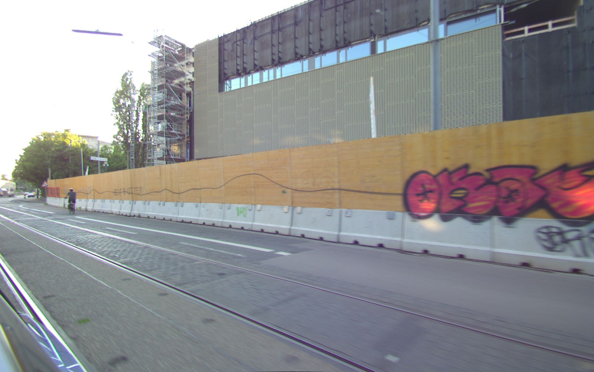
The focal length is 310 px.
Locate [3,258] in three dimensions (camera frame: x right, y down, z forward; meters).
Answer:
(-6.72, 1.65, 7.17)

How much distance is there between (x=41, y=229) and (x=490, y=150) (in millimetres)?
16721

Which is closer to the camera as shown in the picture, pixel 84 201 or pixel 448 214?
pixel 448 214

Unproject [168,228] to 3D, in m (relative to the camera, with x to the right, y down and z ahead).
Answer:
(-5.34, 1.83, 13.32)

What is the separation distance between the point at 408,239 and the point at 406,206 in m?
0.83

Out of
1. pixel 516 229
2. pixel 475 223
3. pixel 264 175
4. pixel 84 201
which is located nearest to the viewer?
pixel 516 229

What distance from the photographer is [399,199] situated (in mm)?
8288

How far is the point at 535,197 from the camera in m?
6.32

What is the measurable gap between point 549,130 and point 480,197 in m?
1.79

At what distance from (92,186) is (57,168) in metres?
33.4

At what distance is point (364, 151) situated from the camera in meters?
8.89

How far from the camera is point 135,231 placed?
12277 mm

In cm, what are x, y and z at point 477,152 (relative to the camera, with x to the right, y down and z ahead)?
(419, -71, 699)

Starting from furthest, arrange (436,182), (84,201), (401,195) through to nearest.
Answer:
(84,201) > (401,195) > (436,182)

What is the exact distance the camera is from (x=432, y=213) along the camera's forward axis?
7712 millimetres

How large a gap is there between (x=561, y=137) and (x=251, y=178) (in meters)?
9.32

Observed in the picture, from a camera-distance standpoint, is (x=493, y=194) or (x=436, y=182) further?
(x=436, y=182)

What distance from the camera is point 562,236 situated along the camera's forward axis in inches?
238

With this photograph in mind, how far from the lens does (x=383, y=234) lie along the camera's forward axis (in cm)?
849

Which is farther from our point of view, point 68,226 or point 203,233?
point 68,226

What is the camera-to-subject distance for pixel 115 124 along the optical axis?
5675 centimetres

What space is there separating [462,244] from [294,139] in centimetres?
2430

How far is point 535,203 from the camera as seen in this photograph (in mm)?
6349
